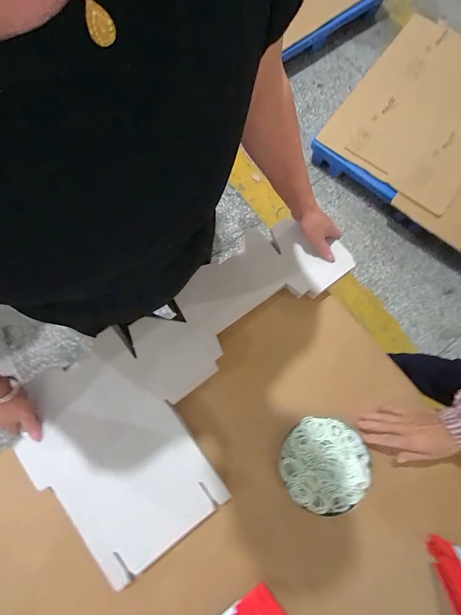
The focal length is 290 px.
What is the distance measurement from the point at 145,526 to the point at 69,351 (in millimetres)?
946

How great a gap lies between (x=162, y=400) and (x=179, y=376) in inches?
2.03

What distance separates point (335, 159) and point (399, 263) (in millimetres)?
576

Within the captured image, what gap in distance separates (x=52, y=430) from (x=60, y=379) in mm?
90

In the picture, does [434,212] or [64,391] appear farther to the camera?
[434,212]

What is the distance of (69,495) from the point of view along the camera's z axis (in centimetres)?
49.7

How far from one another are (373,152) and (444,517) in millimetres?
1636

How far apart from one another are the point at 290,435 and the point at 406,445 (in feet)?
0.634

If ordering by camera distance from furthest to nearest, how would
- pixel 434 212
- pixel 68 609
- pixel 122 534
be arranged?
pixel 434 212 → pixel 68 609 → pixel 122 534

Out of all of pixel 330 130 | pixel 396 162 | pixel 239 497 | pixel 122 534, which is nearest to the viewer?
pixel 122 534

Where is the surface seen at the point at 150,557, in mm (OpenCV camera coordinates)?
(-133, 417, 480)

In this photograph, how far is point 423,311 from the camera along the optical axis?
130.9 centimetres

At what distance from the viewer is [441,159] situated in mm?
1279

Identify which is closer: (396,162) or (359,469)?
(359,469)

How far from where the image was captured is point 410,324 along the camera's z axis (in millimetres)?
1269

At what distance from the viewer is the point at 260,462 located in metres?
0.555

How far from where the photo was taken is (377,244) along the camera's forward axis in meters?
1.361

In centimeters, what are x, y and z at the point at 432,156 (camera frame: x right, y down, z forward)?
(91.9, -68.5, 131.0)

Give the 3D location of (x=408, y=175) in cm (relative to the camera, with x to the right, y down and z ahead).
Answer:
(85.6, -63.5, 138.7)

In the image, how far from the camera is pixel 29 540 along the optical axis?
0.956m

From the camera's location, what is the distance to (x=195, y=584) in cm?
50.0

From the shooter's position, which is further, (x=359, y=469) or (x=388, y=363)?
(x=388, y=363)

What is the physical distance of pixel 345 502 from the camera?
0.524 metres
